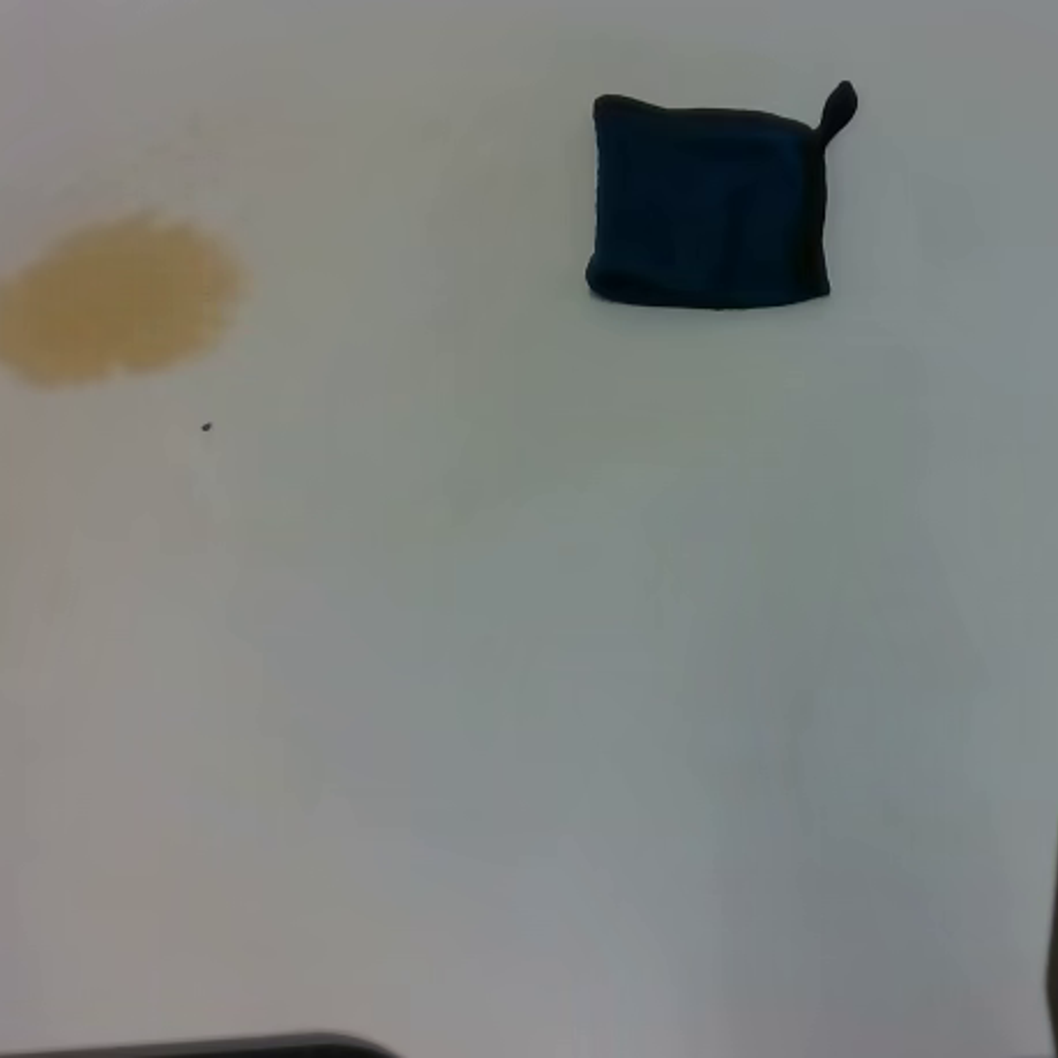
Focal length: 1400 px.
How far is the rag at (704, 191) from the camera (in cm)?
63.7
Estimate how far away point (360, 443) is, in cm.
57.1
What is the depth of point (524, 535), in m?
0.547
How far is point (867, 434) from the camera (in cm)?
57.3
